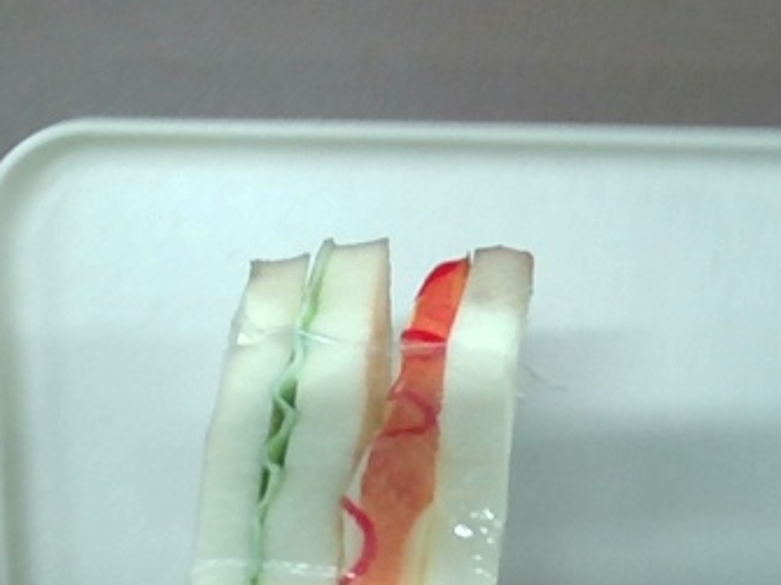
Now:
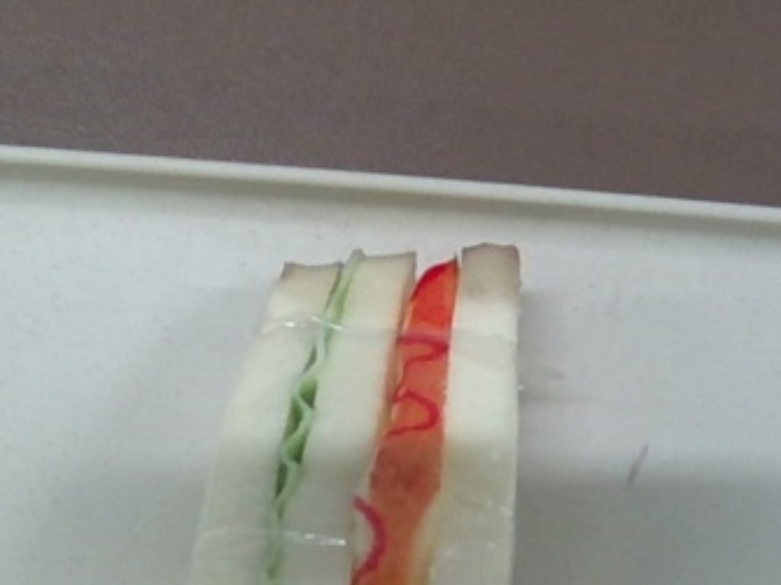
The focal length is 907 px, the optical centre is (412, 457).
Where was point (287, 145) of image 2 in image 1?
[552, 114]
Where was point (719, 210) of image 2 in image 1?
out of view
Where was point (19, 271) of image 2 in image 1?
[352, 223]
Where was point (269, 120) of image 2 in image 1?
[537, 94]
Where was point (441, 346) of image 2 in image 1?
moved
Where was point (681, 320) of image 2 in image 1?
out of view
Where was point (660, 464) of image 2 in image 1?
out of view
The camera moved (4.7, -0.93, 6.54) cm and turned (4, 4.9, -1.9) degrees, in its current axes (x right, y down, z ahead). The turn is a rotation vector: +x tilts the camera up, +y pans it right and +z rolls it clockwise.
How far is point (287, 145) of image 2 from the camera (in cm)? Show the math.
In image 1: (552, 114)
Lens distortion: small
Without the rotation = (552, 114) rotated by (-4, -4.9, 1.9) degrees = (481, 191)
Shift in x = 481 − 287 = 194 px
Pixels from centre = 481 − 412 = 69 px
Depth = (focal length × move right − pixels from centre × move ahead) ÷ shift = (907 × 4.7 − 69 × 6.54) ÷ 194 = (4262.9 − 451.26) ÷ 194 = 3811.64 ÷ 194 = 19.6 cm
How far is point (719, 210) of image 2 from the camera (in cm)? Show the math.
In image 1: out of view, so can't triangulate
Estimated depth ≈ 20.2 cm
